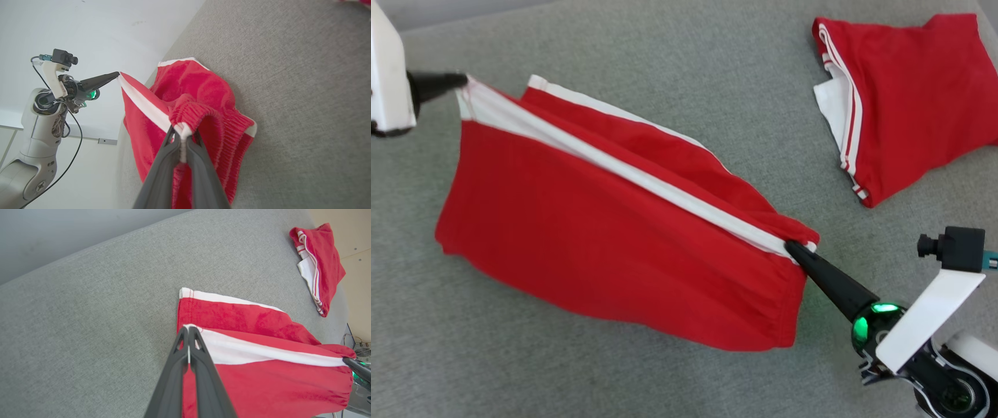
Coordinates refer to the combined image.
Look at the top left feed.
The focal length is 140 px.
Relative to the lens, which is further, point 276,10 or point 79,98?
point 79,98

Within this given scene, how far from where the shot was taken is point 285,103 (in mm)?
108

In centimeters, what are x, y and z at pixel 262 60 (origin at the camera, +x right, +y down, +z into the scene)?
(7.1, -4.1, 13.0)

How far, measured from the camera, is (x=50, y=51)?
55.5 cm

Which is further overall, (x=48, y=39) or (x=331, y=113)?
(x=48, y=39)

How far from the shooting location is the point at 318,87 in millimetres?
94

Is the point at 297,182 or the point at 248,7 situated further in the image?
the point at 248,7

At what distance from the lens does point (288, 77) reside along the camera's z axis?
4.32 inches

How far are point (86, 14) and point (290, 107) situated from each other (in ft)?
1.93

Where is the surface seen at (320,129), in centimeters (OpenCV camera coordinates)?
(8.7, 1.6, 8.9)

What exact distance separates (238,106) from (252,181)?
0.07 metres

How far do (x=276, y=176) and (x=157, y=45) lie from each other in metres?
0.55

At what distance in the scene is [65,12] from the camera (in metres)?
0.43

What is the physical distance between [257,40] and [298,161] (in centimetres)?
11.1

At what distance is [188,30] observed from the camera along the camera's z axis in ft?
0.94

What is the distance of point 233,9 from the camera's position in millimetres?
183

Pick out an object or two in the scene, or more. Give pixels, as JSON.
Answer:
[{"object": "gathered elastic waistband", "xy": [202, 114]}]

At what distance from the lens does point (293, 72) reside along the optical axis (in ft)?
0.35
